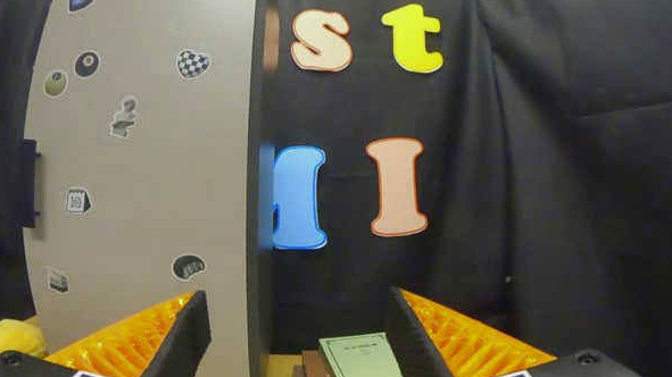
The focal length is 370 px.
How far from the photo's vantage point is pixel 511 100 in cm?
94.3

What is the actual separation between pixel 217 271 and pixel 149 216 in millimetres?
102

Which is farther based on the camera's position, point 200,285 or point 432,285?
point 432,285

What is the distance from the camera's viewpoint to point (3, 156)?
723 mm

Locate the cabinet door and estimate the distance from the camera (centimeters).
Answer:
(149,183), 36.0 centimeters

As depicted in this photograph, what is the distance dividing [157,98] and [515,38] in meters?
1.02

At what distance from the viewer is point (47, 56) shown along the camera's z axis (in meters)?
0.34

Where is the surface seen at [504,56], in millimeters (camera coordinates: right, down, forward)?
(529, -438, 963)

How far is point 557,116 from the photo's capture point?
0.81 meters

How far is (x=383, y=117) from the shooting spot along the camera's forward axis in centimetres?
103.0

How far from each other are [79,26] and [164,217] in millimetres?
315

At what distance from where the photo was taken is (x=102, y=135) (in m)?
0.36

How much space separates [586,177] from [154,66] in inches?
35.90

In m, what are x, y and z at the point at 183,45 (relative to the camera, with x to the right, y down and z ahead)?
(-0.170, -0.180, 0.353)

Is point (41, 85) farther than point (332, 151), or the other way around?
point (332, 151)

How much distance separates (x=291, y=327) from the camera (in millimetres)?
978

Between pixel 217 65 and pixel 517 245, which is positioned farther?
pixel 517 245

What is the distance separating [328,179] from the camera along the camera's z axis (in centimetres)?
99.7
